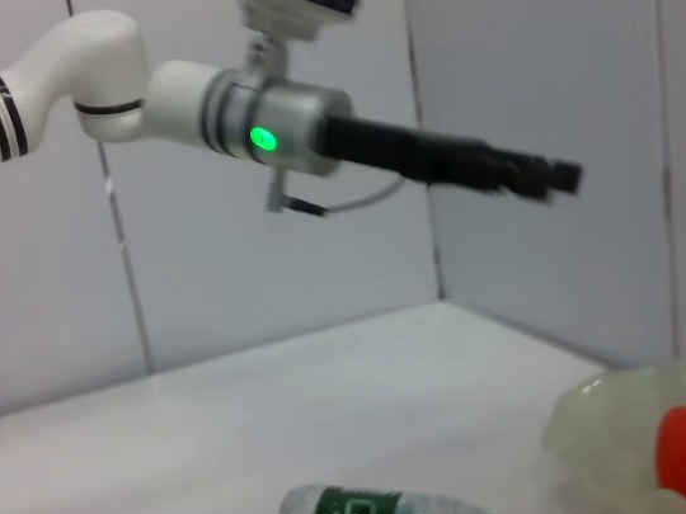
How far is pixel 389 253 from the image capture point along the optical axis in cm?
103.9

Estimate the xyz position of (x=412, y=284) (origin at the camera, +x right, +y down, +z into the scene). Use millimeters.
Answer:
(96, 39, 1061)

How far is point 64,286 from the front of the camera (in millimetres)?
903

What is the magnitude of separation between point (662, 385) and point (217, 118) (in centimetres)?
41.5

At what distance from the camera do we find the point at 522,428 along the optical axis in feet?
2.28

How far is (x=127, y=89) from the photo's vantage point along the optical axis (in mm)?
531

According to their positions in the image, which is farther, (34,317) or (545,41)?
(34,317)

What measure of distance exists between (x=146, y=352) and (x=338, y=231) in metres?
0.28

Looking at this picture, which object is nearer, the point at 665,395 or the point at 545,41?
the point at 665,395

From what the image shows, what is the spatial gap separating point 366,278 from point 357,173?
144mm

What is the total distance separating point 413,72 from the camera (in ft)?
3.28

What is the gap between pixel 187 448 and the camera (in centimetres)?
74.5

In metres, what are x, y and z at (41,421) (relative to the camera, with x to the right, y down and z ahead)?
(-0.330, 0.181, 0.856)

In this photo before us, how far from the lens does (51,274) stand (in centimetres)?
89.6

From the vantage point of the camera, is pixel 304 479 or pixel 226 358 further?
pixel 226 358

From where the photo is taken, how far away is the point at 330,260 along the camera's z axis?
1013mm

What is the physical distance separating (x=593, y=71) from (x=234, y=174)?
0.44m
